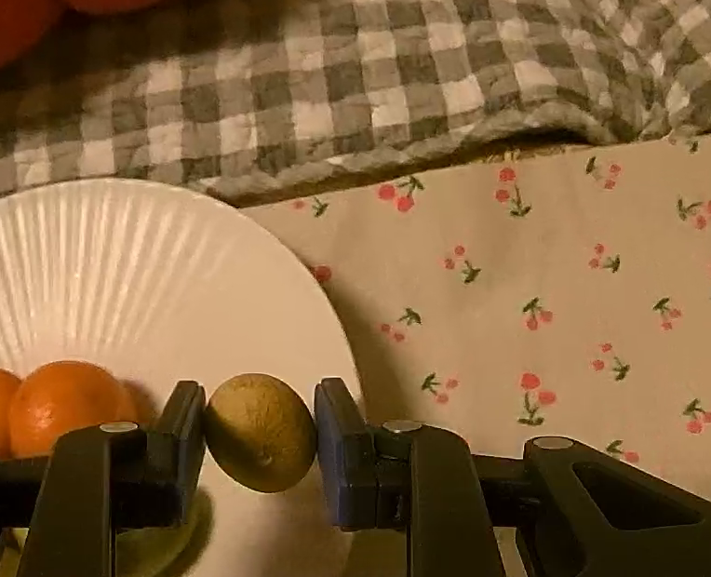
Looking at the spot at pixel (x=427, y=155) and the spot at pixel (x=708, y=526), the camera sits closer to the spot at pixel (x=708, y=526).
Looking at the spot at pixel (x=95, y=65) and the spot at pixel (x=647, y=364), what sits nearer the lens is the spot at pixel (x=647, y=364).
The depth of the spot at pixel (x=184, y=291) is 23.0 centimeters.
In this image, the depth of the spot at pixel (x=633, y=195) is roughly 25.2 centimeters.
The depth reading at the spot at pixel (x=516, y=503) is 8.9 centimeters.
